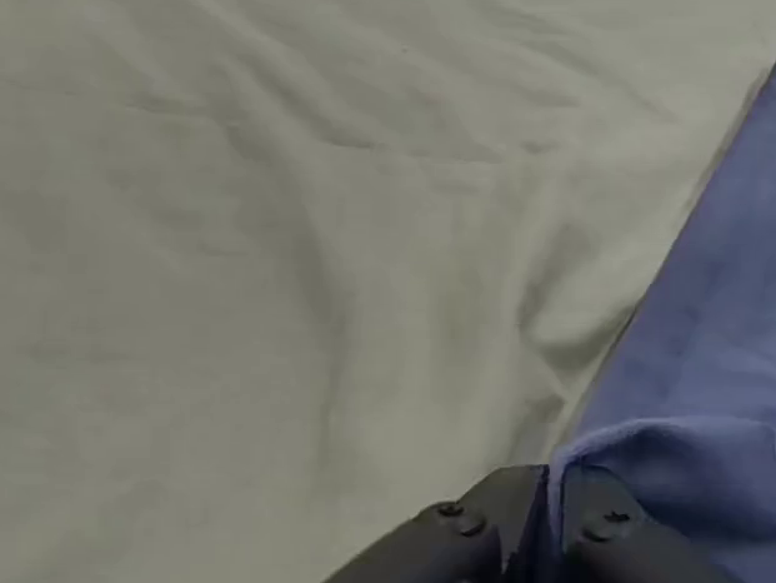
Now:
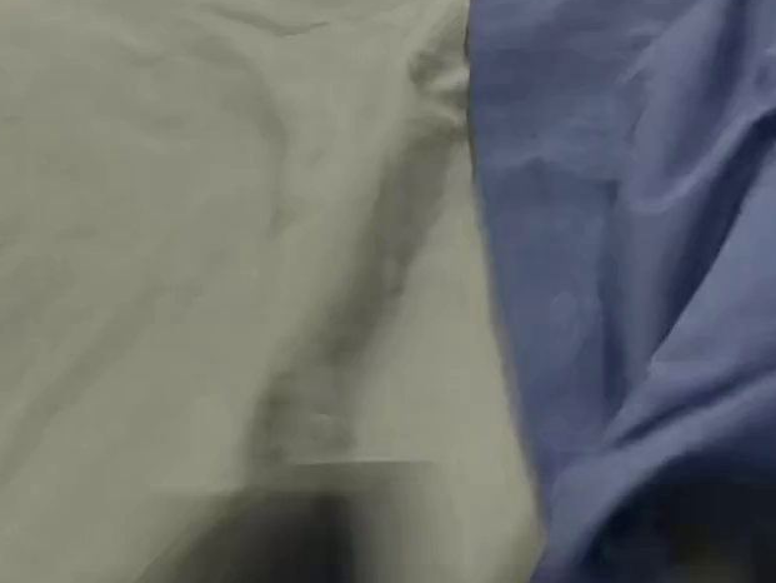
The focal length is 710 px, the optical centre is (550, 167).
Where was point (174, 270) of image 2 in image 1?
[182, 470]
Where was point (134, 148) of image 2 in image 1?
[131, 241]
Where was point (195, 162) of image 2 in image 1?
[213, 305]
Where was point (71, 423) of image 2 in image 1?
out of view
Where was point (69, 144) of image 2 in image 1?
[45, 190]
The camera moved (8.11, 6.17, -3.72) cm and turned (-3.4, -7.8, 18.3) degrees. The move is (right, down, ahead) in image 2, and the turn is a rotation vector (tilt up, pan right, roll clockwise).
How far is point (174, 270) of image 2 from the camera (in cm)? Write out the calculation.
Match in image 1: (182, 470)
Lens distortion: too large to triangulate
Depth by eye ≈ 22.1 cm
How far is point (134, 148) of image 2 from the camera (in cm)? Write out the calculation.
Match in image 1: (131, 241)
Lens distortion: too large to triangulate
Depth by eye ≈ 28.2 cm
